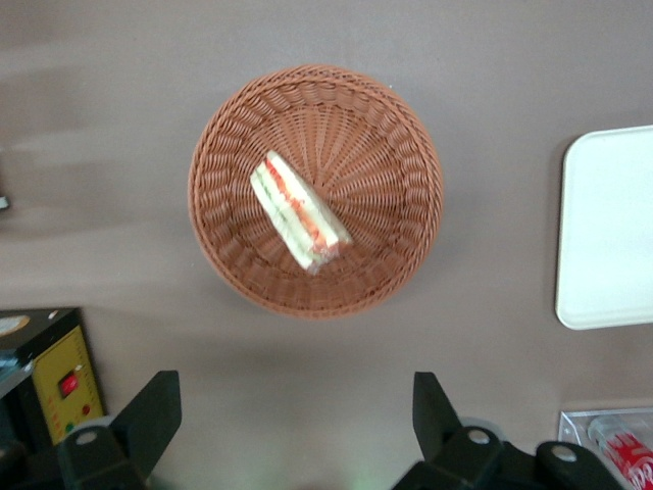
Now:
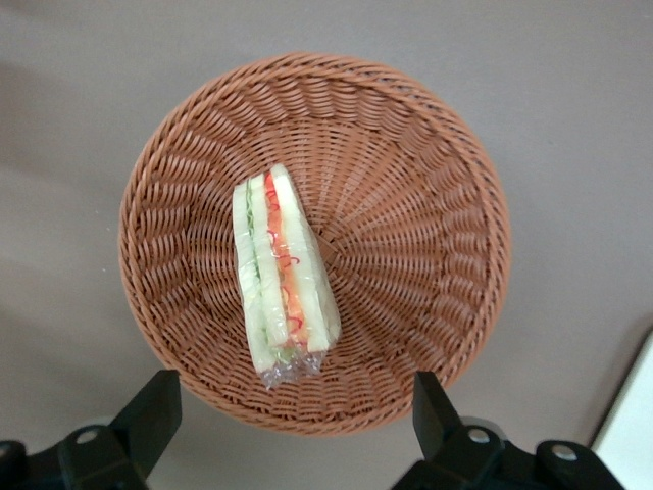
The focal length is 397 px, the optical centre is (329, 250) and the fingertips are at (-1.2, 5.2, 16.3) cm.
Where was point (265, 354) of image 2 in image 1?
[305, 258]
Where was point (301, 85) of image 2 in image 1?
[262, 97]
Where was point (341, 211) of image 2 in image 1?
[320, 164]
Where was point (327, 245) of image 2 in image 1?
[321, 189]
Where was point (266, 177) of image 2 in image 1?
[266, 162]
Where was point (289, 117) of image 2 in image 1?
[264, 119]
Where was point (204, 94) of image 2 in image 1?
[210, 128]
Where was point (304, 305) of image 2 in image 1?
[316, 222]
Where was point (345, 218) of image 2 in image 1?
[324, 167]
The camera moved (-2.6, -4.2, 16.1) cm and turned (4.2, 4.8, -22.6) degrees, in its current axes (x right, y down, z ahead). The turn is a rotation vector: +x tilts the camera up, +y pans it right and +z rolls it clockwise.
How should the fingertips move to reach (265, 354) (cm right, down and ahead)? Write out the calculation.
Same point in image 1: (305, 258)
Lens distortion: small
With the camera's turn undone = (305, 258) rotated by (-4.2, -4.8, 22.6) degrees = (265, 270)
Shift in y = 270 - 354 = -84 px
Pixels from centre = 270 - 250 = 20 px
Depth = (focal length * move down - pixels from centre * move ahead) / shift = (397 * (-4.2) - 20 * 16.1) / (-84) = (-1667.4 - 322) / (-84) = -1989.4 / (-84) = 23.7 cm
Right of the camera = (x - centre x) * depth / focal length = (265 - 329) * 23.7 / 397 = -3.8 cm
Down from the camera = (y - centre y) * depth / focal length = (354 - 250) * 23.7 / 397 = 6.2 cm
From the fingertips = (right, down, depth) - fingertips = (-3.8, 6.2, 23.7) - (-1.2, 5.2, 16.3) = (-2.6, 1.0, 7.4) cm
Is that point where the fingertips would close? no
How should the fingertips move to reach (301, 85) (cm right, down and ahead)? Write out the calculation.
Same point in image 1: (262, 97)
Lens distortion: small
With the camera's turn undone = (262, 97) rotated by (-4.2, -4.8, 22.6) degrees = (288, 107)
Shift in y = 107 - 85 = 22 px
Pixels from centre = 107 - 250 = -143 px
Depth = (focal length * move down - pixels from centre * move ahead) / shift = (397 * (-4.2) - (-143) * 16.1) / 22 = (-1667.4 - (-2302.3)) / 22 = 634.9 / 22 = 28.9 cm
Right of the camera = (x - centre x) * depth / focal length = (301 - 329) * 28.9 / 397 = -2.0 cm
Down from the camera = (y - centre y) * depth / focal length = (85 - 250) * 28.9 / 397 = -12.0 cm
From the fingertips = (right, down, depth) - fingertips = (-2.0, -12.0, 28.9) - (-1.2, 5.2, 16.3) = (-0.8, -17.2, 12.6) cm
Is that point where the fingertips would close? no
